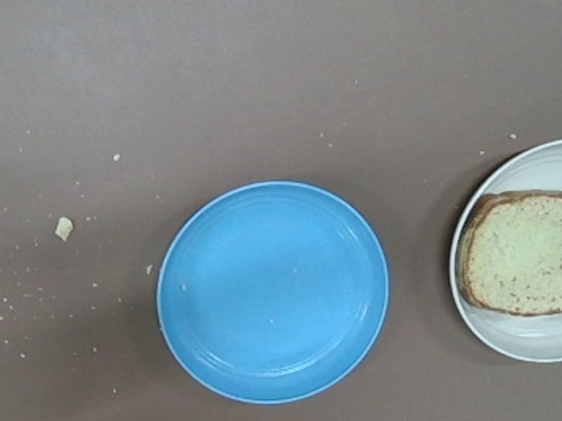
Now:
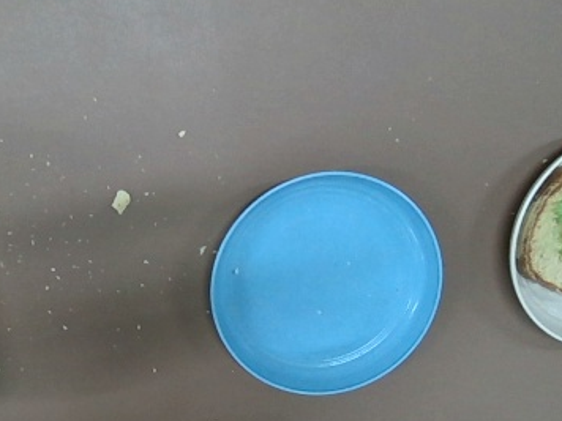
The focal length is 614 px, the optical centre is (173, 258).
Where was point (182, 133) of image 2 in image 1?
[116, 156]
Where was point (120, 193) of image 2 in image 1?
[62, 220]
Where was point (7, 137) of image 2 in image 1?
out of view
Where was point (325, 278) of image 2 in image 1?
[274, 287]
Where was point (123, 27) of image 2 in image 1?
[49, 60]
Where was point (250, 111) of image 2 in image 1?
[181, 130]
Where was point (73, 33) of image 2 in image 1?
[1, 70]
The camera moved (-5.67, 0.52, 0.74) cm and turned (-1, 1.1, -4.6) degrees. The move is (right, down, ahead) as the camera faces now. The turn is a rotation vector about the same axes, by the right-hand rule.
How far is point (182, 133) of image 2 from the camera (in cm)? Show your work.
Same point in image 1: (116, 156)
Lens distortion: small
With the camera's turn undone = (116, 156) rotated by (1, -1.1, 4.6) degrees = (113, 140)
Shift in x = 113 - 182 = -69 px
Pixels from centre = 113 - 173 = -60 px
Depth = (focal length · move right - pixels from centre · move ahead) / shift = (614 · (-5.67) - (-60) · 0.74) / (-69) = (-3481.38 - (-44.4)) / (-69) = -3436.98 / (-69) = 49.8 cm
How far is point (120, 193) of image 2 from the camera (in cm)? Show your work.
Same point in image 1: (62, 220)
Lens distortion: small
With the camera's turn undone = (62, 220) rotated by (1, -1.1, 4.6) degrees = (53, 200)
Shift in x = 53 - 120 = -67 px
Pixels from centre = 53 - 173 = -120 px
Depth = (focal length · move right - pixels from centre · move ahead) / shift = (614 · (-5.67) - (-120) · 0.74) / (-67) = (-3481.38 - (-88.8)) / (-67) = -3392.58 / (-67) = 50.6 cm
